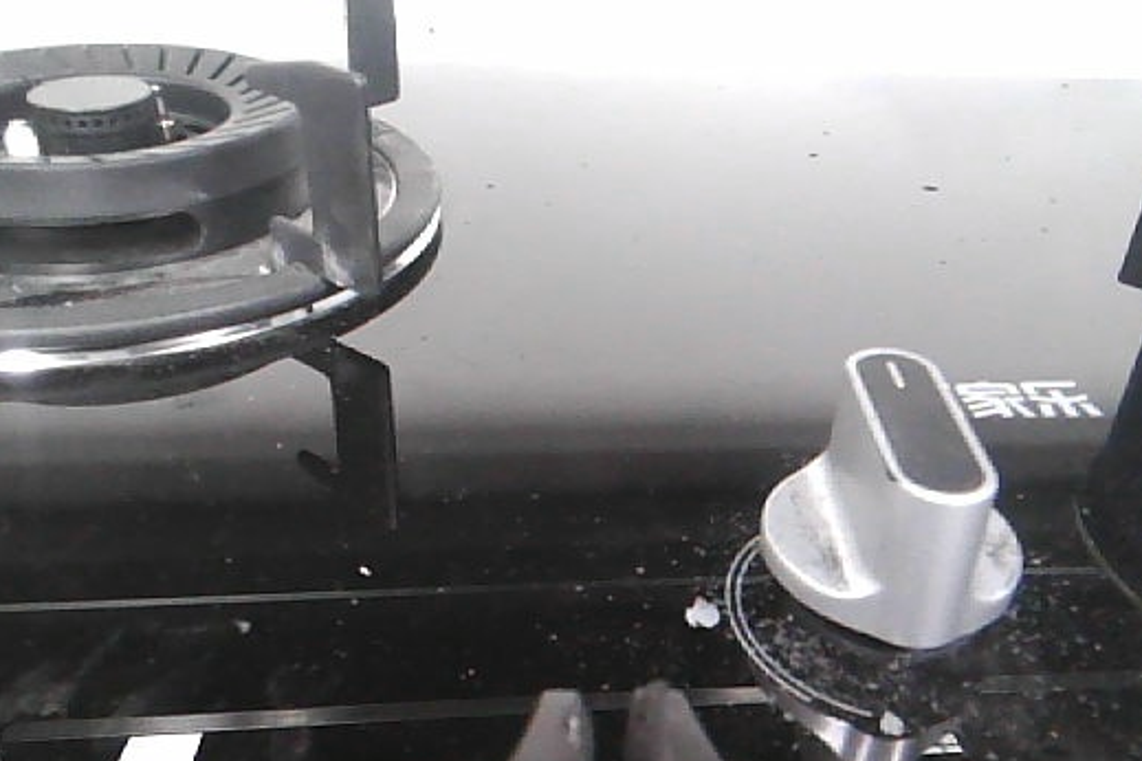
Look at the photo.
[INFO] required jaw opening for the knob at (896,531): 40 millimetres
